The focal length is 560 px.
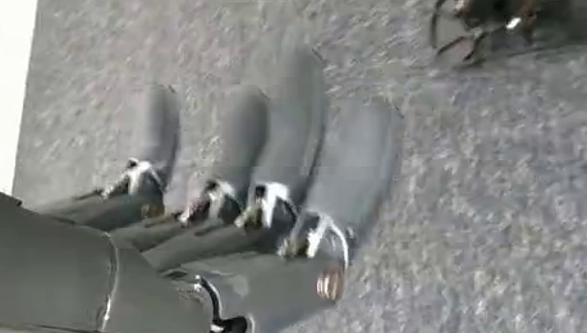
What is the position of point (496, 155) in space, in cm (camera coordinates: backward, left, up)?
(-58.0, -21.3, 1.2)

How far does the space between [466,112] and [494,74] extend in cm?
4.9

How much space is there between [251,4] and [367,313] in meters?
0.463

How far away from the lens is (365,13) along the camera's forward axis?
693 mm

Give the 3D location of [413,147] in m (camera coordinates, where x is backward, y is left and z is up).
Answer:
(-0.635, -0.138, 0.022)

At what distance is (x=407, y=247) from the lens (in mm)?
624

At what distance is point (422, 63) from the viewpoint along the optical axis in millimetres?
641

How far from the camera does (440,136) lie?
24.32 inches

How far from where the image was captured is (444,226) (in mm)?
603

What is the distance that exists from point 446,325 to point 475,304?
38mm

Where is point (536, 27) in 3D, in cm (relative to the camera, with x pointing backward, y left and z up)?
(-57.0, -25.5, 14.6)

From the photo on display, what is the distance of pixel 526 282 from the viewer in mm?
549

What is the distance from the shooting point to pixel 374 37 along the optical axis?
2.237 ft

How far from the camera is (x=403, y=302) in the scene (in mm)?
619

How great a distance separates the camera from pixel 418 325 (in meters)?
0.606
